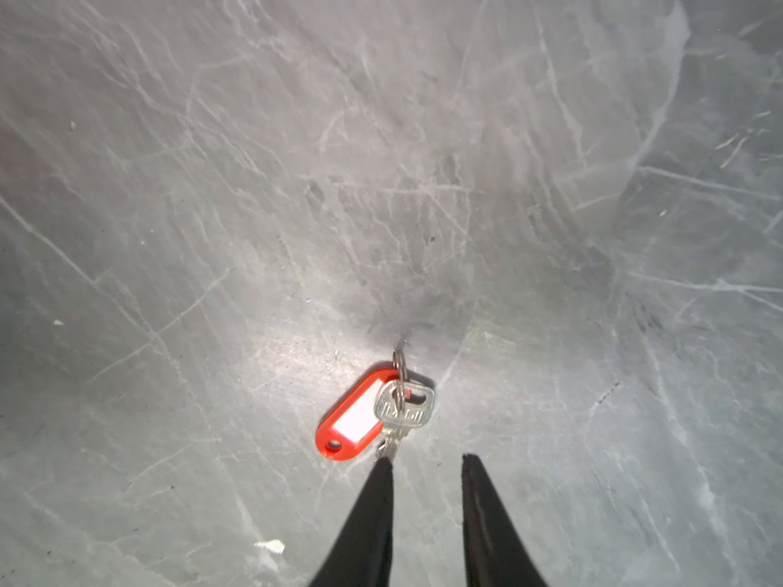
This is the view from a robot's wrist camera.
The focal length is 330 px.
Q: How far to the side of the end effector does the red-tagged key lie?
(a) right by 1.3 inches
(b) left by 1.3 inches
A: (b)
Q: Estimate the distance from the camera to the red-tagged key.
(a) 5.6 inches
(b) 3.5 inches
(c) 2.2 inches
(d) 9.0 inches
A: (a)
